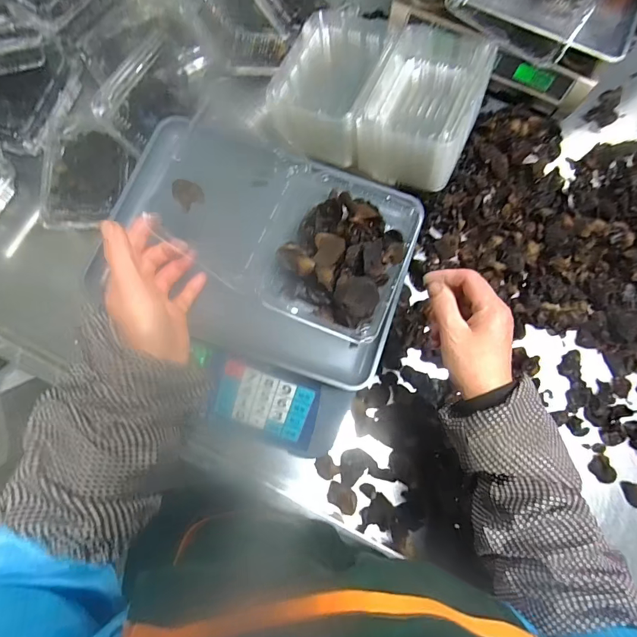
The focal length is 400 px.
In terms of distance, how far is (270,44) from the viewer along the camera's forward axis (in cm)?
57.7

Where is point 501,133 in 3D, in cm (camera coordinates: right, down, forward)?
(27.6, -27.9, 60.0)

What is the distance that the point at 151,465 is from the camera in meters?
0.299

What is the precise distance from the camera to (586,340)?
57.3cm

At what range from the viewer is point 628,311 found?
0.543 metres

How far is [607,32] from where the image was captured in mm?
551

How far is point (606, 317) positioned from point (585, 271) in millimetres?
71

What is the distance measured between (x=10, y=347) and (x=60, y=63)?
0.400 metres

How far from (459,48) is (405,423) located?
50.7 cm

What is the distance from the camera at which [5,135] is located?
0.536 metres

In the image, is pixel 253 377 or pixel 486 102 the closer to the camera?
pixel 253 377

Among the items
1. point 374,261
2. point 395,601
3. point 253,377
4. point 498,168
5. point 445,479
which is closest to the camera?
point 395,601

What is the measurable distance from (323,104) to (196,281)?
38.4cm

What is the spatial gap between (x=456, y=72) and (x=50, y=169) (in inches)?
22.80

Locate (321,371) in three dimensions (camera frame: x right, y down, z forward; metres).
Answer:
(0.004, 0.059, 0.447)

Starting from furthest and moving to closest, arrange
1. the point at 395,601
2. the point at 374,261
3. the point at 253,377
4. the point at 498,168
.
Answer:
the point at 498,168 → the point at 253,377 → the point at 374,261 → the point at 395,601

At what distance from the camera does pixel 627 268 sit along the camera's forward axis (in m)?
0.566

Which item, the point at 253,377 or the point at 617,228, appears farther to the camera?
the point at 617,228

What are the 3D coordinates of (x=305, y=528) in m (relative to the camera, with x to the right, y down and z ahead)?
(-0.017, 0.268, 0.509)

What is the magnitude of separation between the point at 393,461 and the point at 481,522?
18.5cm

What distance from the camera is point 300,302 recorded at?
1.437 ft

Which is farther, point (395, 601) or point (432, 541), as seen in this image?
point (432, 541)

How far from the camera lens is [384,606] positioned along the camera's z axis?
214 millimetres
